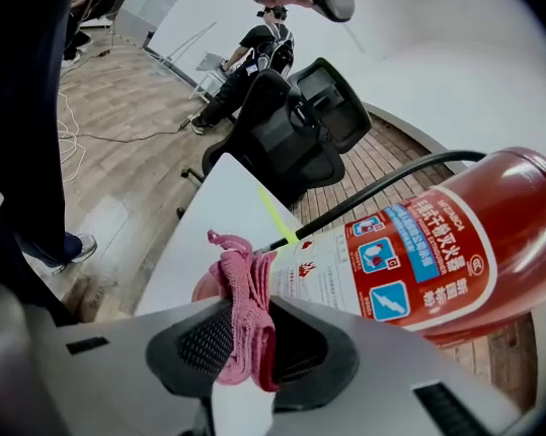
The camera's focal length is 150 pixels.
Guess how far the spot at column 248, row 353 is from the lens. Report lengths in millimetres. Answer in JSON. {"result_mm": 72}
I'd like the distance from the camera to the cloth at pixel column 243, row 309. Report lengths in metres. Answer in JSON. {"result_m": 0.090}
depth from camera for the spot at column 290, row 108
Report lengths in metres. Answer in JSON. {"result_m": 0.450}
